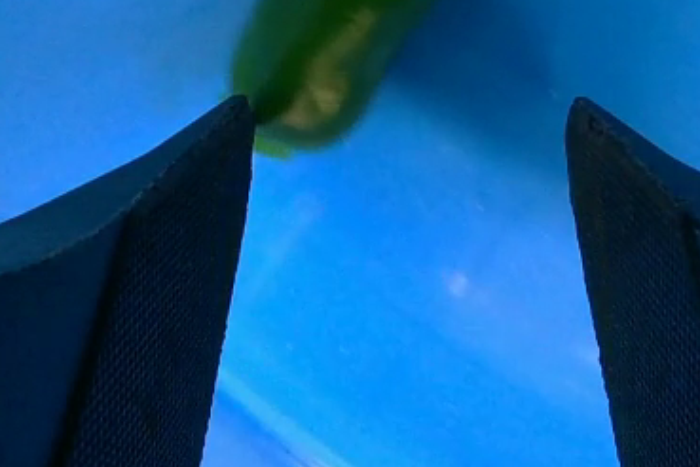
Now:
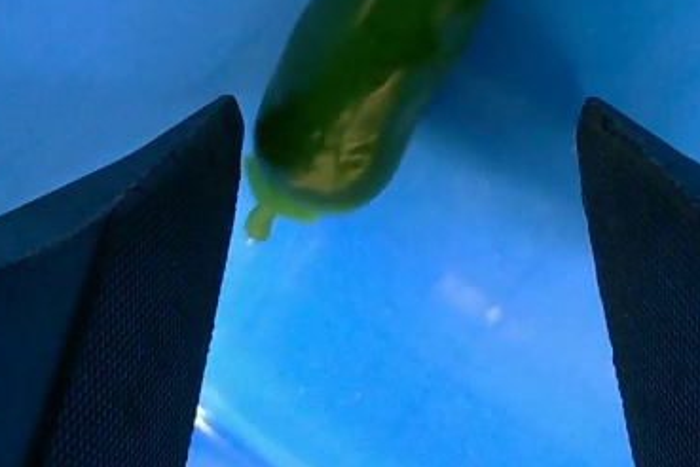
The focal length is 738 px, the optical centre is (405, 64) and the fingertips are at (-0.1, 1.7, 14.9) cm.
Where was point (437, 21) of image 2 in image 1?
out of view
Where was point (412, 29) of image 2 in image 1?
out of view
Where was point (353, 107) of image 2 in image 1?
[326, 46]
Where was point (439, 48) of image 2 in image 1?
out of view
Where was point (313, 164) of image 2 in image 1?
[288, 102]
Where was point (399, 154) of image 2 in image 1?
[369, 94]
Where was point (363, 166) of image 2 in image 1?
[335, 105]
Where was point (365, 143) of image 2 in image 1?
[337, 82]
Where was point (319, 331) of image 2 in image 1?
[307, 289]
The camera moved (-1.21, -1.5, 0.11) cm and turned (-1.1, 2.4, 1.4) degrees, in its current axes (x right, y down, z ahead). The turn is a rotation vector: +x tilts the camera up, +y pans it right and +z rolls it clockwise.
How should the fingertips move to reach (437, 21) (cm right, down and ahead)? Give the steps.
Same point in image 1: out of view, so can't triangulate
Estimated depth ~ 13.9 cm
Right of the camera = (x - centre x) * depth / focal length = (437 - 405) * 13.9 / 738 = 0.6 cm
Down from the camera = (y - centre y) * depth / focal length = (21 - 64) * 13.9 / 738 = -0.8 cm
Offset = (right, down, depth) - fingertips = (0.6, -0.8, 13.9) - (-0.1, 1.7, 14.9) = (0.7, -2.5, -1.0) cm
Is that point where the fingertips would close? no
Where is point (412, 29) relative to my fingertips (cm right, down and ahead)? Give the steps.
Same point in image 1: out of view, so can't triangulate
Estimated depth ~ 13.9 cm
Right of the camera = (x - centre x) * depth / focal length = (412 - 405) * 13.9 / 738 = 0.1 cm
Down from the camera = (y - centre y) * depth / focal length = (29 - 64) * 13.9 / 738 = -0.7 cm
Offset = (right, down, depth) - fingertips = (0.1, -0.7, 13.9) - (-0.1, 1.7, 14.9) = (0.2, -2.4, -1.0) cm
Is that point where the fingertips would close? no
